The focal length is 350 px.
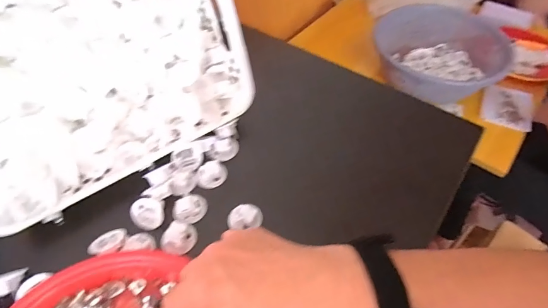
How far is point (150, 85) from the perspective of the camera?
386mm

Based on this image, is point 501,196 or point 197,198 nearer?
point 197,198

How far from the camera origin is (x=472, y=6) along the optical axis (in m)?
0.945

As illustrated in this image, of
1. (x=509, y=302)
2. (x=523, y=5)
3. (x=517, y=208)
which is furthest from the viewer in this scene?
(x=523, y=5)

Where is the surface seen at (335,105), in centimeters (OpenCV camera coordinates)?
(8.3, -6.7, 48.2)

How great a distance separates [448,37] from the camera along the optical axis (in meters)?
0.965

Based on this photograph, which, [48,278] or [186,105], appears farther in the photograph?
[186,105]

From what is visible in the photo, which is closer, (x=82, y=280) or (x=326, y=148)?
(x=82, y=280)

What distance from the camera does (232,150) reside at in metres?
0.419

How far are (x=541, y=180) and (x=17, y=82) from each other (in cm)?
97.1

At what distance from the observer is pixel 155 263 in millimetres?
334

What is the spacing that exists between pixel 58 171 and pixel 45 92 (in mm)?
84

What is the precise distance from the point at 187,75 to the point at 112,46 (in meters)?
0.084

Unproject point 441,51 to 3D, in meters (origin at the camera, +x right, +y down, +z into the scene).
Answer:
(0.417, -0.258, 0.886)

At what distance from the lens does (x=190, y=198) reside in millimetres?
372

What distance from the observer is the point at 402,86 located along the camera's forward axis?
766 mm

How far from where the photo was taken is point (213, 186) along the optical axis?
39.4cm

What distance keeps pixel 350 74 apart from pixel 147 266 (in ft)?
1.178

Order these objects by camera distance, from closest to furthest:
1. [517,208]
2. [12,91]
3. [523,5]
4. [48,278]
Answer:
1. [48,278]
2. [12,91]
3. [517,208]
4. [523,5]

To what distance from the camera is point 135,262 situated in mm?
334

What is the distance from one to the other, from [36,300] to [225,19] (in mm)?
324

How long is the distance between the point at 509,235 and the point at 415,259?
20.32 inches

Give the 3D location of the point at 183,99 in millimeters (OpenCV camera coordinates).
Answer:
(-103, -62, 396)
